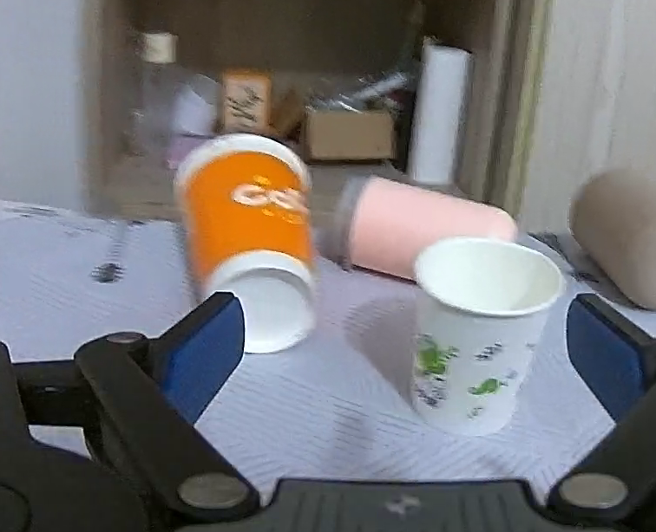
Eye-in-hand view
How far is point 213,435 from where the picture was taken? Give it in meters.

Approximately 0.305 m

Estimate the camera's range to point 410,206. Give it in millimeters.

Approximately 434 mm

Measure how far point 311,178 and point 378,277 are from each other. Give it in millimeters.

Approximately 422 mm

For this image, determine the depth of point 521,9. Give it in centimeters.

Approximately 70.4 cm

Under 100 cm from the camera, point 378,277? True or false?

True

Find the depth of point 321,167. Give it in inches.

Approximately 35.5 in

